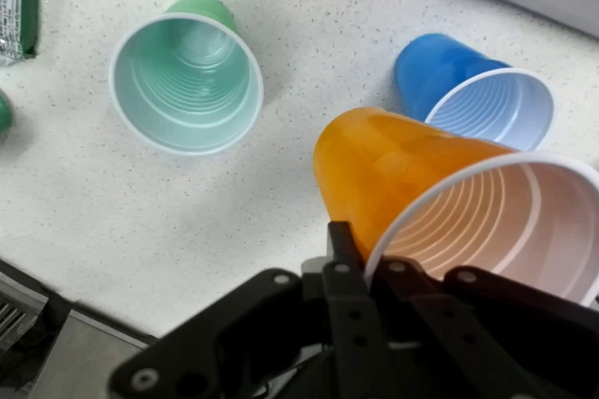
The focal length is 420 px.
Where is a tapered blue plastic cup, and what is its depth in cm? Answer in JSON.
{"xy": [479, 97], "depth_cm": 34.3}
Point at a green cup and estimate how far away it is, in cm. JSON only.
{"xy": [185, 71], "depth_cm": 34.9}
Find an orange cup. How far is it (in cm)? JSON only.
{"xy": [515, 193], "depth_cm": 17.8}
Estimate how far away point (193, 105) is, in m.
0.321
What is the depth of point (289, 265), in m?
0.532
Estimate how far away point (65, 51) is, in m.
0.354
